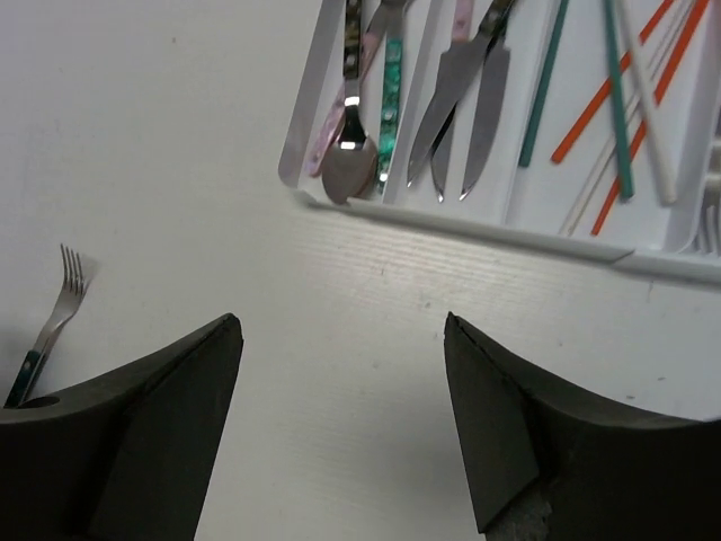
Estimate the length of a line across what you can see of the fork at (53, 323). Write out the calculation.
Actual size ≈ 12.9 cm
Endpoints: (29, 393), (78, 255)
Size in the image = sqrt((78 - 29)^2 + (393 - 255)^2) = 146 px
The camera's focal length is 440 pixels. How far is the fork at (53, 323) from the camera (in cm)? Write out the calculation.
Depth = focal length * actual size / size in the image = 440 * 12.9 / 146 = 38.9 cm
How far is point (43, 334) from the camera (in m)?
0.39
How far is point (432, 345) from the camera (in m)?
0.31
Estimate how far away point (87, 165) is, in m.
0.40
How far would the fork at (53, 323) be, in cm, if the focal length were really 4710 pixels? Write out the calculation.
Depth = focal length * actual size / size in the image = 4710 * 12.9 / 146 = 416.2 cm
